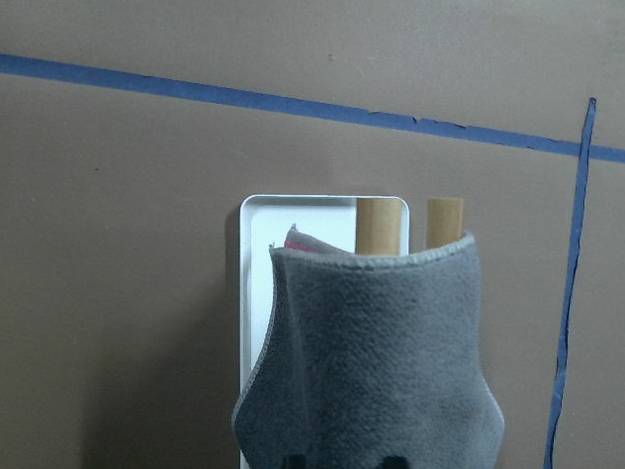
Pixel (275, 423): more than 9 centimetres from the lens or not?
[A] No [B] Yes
[B]
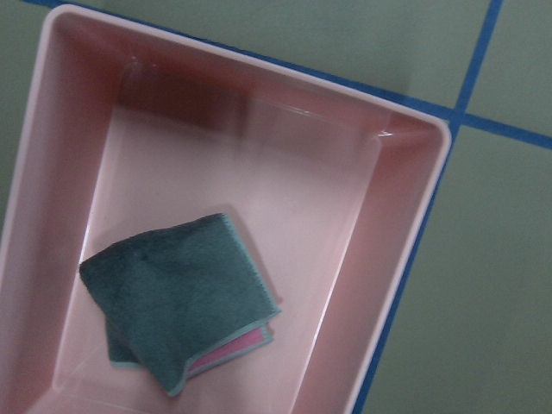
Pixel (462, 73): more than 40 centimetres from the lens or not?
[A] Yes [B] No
[B]
